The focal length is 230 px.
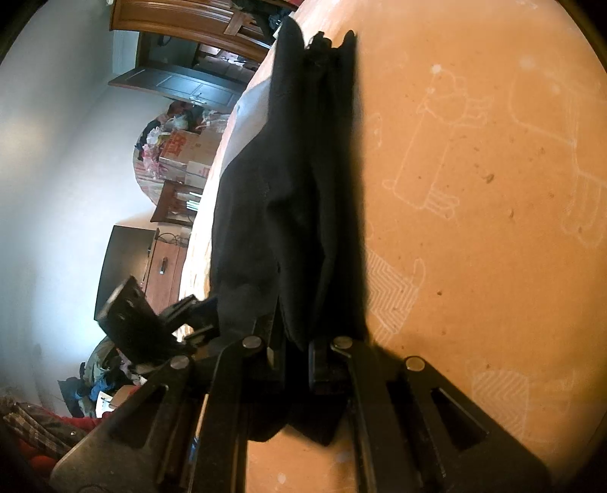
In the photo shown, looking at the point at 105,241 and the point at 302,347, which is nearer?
the point at 302,347

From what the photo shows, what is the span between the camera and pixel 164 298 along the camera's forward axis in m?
1.410

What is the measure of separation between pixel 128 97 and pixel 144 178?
1281mm

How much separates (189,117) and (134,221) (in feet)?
4.042

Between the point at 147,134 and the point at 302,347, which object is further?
the point at 147,134

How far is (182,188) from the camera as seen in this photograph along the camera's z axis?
6.302ft

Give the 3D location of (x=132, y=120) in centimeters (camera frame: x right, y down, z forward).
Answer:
(-188.2, -141.7, 183.2)

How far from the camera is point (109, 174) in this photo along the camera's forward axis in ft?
5.535

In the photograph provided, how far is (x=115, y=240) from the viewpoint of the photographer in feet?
5.296

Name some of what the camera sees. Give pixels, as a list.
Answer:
- wall (49, 159)
- bedsheet (474, 190)

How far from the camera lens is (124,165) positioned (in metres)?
1.779

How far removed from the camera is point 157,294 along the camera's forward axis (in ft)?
4.581

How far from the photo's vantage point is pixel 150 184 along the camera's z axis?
1.888 meters

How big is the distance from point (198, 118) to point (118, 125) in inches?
39.13

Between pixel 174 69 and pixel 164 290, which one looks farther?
pixel 174 69

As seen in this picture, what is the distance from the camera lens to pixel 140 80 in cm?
180.0

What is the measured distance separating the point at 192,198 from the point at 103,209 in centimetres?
97.4

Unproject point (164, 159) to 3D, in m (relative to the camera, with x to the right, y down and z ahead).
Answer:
(-1.204, -0.772, 1.723)
